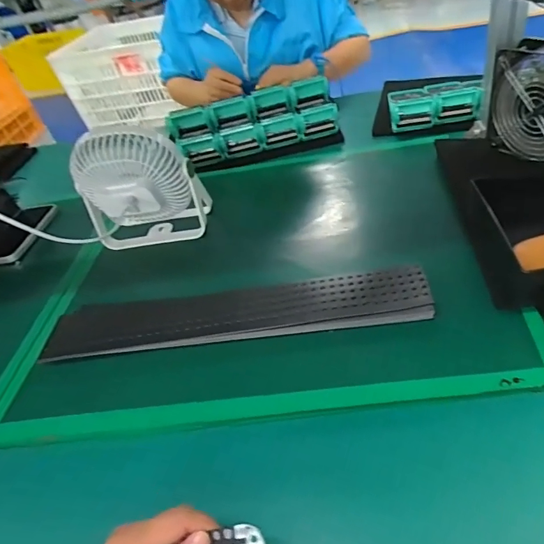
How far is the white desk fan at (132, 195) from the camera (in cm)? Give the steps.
Edge pixels: (74, 187), (205, 188)
Physical span ≈ 18.6 cm
Apparent span = sqrt((205 - 74)^2 + (188 - 187)^2) = 131 px
Focal length ≈ 420 px
Depth = focal length * physical span / apparent span = 420 * 18.6 / 131 = 59.6 cm
